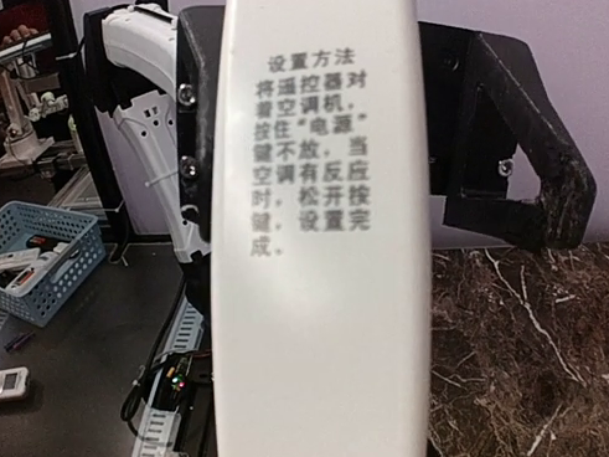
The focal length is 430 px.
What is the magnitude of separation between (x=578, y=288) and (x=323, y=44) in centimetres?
67.1

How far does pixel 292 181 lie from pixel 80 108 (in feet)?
2.246

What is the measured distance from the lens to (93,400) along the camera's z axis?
1.585 ft

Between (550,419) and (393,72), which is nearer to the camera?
(393,72)

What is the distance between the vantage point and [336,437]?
0.186ft

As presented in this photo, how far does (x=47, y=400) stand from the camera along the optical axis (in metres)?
0.480

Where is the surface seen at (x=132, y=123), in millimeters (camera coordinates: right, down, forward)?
(-187, -112, 426)

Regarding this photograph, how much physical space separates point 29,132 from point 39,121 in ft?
0.192

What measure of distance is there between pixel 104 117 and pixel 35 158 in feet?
2.065

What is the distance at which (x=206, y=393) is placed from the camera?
0.492 m

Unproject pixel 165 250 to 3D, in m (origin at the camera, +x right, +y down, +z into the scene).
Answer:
(-0.248, 0.039, 0.732)

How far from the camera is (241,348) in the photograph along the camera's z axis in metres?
0.061

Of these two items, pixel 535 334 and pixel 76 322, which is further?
pixel 76 322

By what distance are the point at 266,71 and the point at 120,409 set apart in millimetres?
529

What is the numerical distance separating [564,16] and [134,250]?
2.660 ft

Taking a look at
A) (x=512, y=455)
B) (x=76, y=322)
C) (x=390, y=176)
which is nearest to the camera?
(x=390, y=176)

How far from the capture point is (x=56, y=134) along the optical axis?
3.833 ft

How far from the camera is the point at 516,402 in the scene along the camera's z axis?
436mm

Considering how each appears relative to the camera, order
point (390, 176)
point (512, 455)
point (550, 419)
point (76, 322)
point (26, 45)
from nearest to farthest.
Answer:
1. point (390, 176)
2. point (512, 455)
3. point (550, 419)
4. point (76, 322)
5. point (26, 45)

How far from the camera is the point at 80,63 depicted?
0.568 metres

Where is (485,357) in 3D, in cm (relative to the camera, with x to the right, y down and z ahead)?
(23.2, 16.6, 49.6)

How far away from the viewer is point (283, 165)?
0.201 feet

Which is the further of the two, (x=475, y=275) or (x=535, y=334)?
(x=475, y=275)
